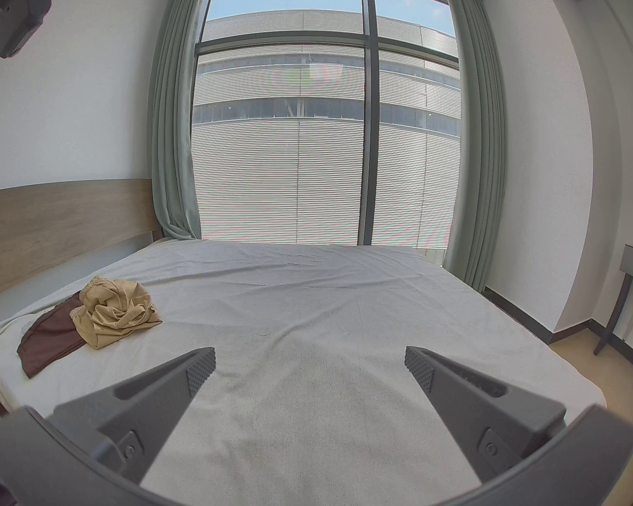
<question>Let me check the distance from the spot at pixel [488, 207] to the spot at pixel [182, 119]. Measure in centimeters.</question>
<answer>Approximately 242.3 centimetres.</answer>
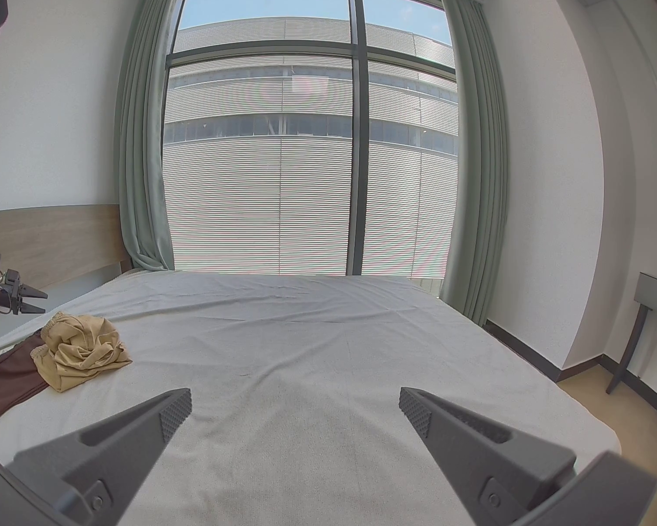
<question>Let me check the distance from the spot at pixel [268, 160] to the spot at pixel [229, 474]. Measure in centimeters.</question>
<answer>Approximately 156.9 centimetres.</answer>
